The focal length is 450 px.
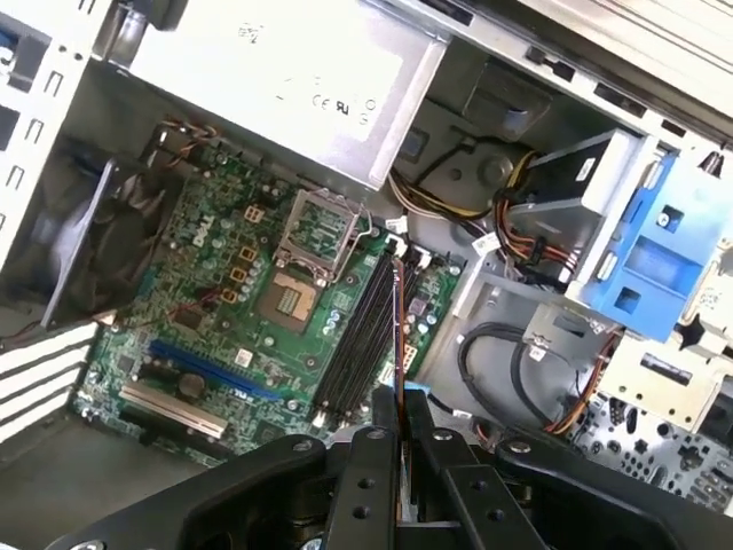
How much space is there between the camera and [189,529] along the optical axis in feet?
0.257

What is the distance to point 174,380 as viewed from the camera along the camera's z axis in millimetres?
363

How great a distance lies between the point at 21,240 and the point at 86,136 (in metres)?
0.057

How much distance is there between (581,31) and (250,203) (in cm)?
24.8

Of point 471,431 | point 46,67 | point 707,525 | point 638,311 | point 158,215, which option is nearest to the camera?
point 707,525

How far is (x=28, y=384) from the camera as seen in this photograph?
0.295m

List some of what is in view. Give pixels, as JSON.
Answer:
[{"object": "ram", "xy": [400, 332]}]

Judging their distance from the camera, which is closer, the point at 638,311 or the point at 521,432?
the point at 638,311

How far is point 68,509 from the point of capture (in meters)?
0.284

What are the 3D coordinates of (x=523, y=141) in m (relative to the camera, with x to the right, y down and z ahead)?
(0.119, -0.105, 0.342)

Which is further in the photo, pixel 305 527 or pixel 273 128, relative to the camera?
pixel 273 128

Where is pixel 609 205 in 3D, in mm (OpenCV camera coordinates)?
(118, -36, 218)

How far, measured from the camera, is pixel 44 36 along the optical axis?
19.4 centimetres

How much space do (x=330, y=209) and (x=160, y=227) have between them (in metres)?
0.117

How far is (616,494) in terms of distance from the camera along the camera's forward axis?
8.8 centimetres

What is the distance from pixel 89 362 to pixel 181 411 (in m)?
0.086

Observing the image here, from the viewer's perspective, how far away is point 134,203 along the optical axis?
25.1 centimetres

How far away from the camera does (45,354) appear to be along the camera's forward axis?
0.300 meters
